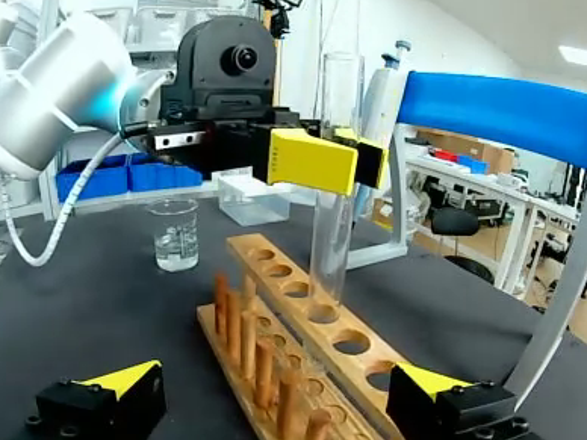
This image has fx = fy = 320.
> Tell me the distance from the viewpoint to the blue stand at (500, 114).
It's roughly 23.5 cm from the lens.
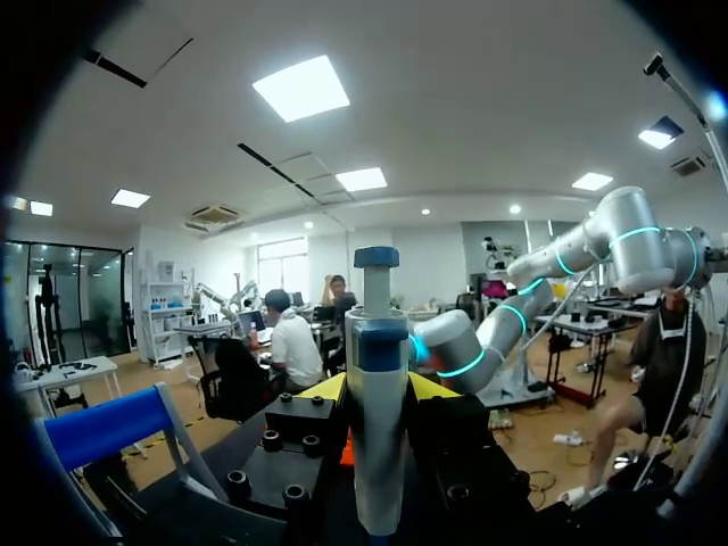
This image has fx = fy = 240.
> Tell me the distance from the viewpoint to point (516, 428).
It's roughly 141.3 cm from the lens.
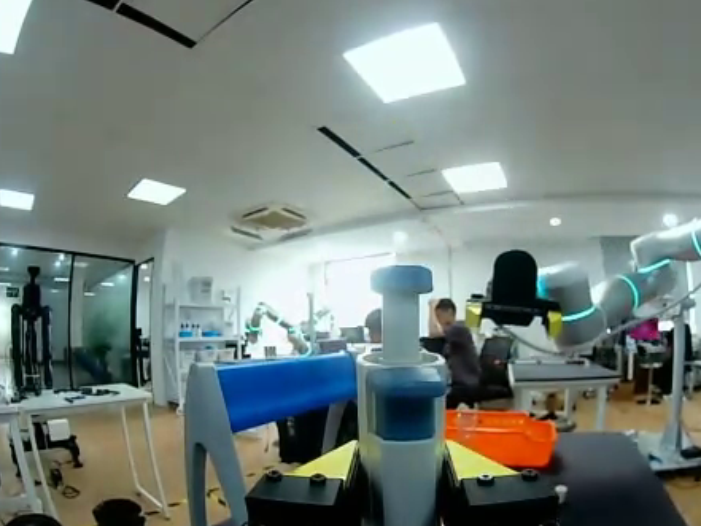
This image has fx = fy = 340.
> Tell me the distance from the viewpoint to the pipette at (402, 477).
It's roughly 8.0 cm from the lens.
